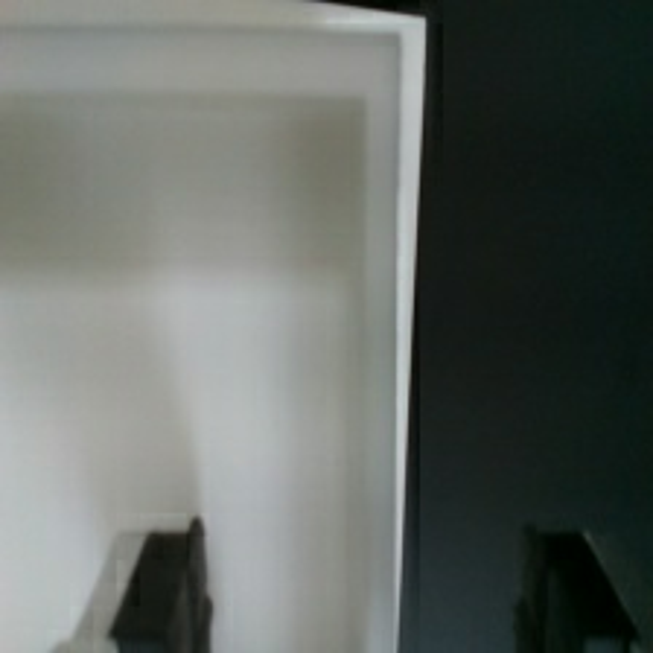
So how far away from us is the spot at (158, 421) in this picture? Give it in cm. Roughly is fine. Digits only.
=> 17
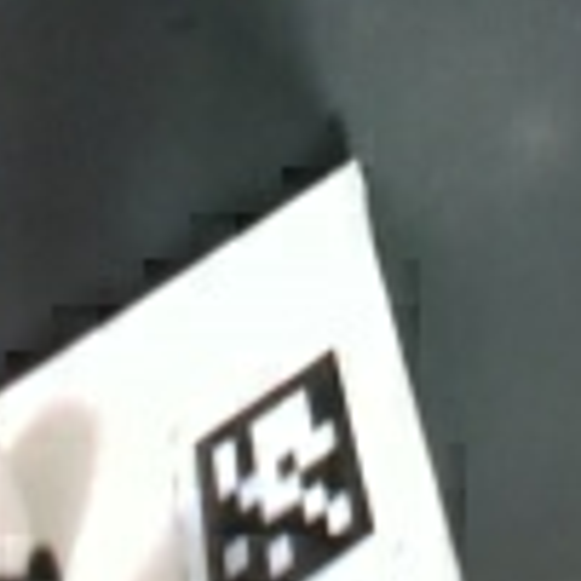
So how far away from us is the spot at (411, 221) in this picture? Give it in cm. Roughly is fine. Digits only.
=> 15
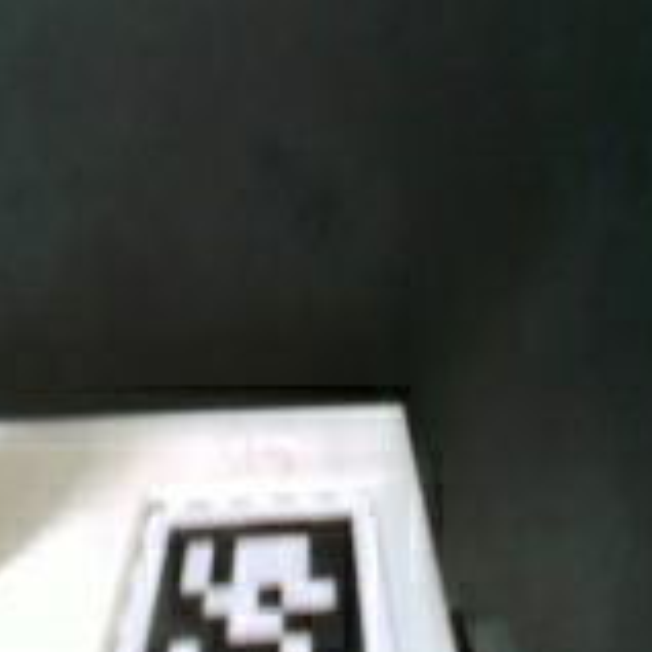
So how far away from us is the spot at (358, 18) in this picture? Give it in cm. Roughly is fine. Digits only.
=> 9
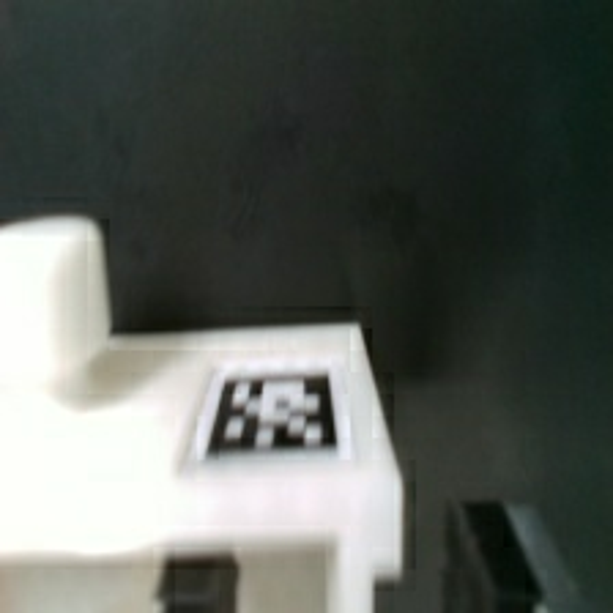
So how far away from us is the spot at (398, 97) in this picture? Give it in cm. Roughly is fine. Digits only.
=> 9
